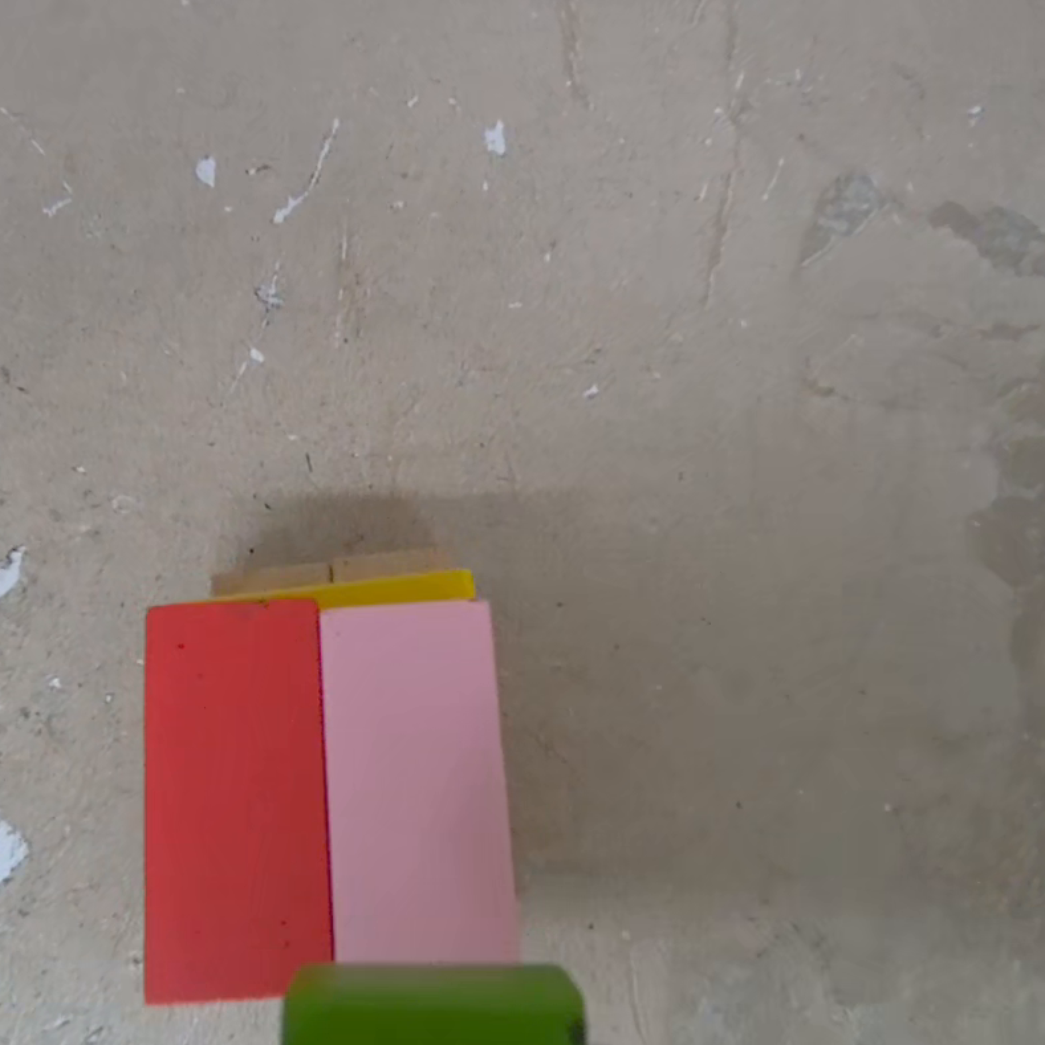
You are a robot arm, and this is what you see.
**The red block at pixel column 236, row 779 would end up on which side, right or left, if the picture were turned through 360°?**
Left

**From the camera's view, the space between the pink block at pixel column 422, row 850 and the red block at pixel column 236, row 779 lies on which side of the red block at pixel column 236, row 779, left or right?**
Right

